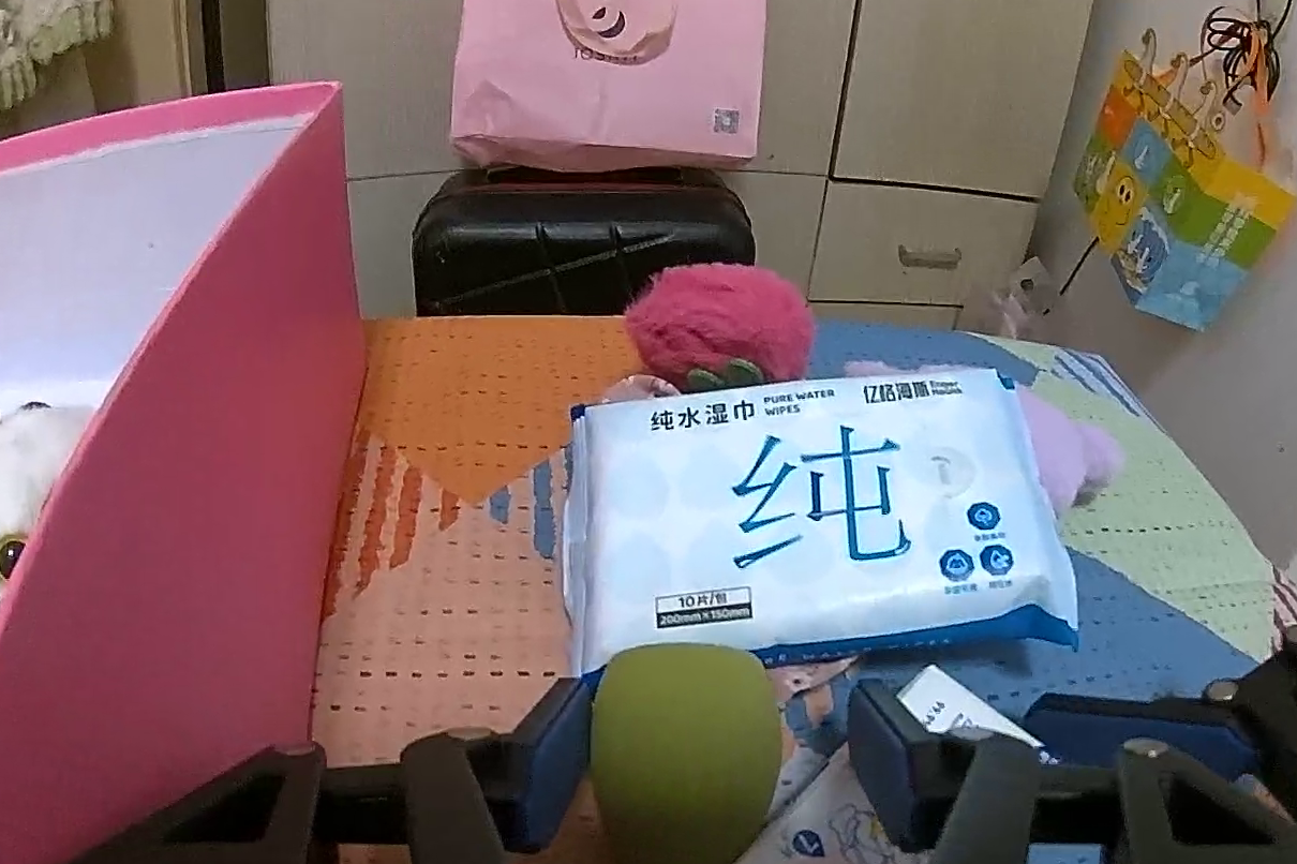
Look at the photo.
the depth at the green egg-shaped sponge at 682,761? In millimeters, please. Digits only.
140
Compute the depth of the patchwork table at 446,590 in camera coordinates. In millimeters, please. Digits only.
208
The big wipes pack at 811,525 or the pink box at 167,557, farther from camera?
big wipes pack
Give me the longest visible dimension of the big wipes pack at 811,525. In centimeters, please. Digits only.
12
